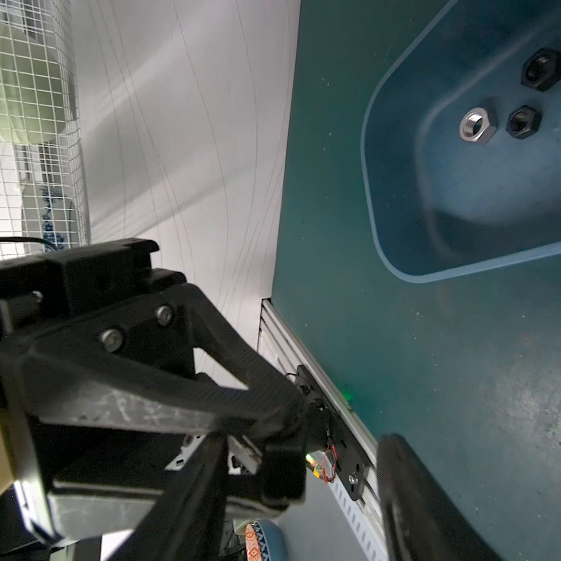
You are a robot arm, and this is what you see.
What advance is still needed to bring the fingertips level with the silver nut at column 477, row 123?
0.215 m
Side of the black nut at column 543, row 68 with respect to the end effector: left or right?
right
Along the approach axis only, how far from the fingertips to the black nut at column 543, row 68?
0.184 m
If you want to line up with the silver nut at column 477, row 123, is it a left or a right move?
right
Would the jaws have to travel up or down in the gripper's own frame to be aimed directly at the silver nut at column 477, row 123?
up
